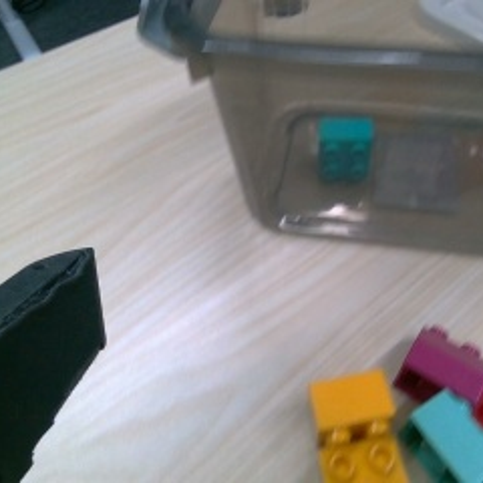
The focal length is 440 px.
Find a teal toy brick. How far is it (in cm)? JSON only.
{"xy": [345, 133], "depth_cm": 18.0}
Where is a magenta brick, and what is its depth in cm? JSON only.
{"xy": [443, 365], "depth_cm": 17.9}
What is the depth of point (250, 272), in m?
0.25
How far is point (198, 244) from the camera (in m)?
0.26
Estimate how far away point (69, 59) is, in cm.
39.0
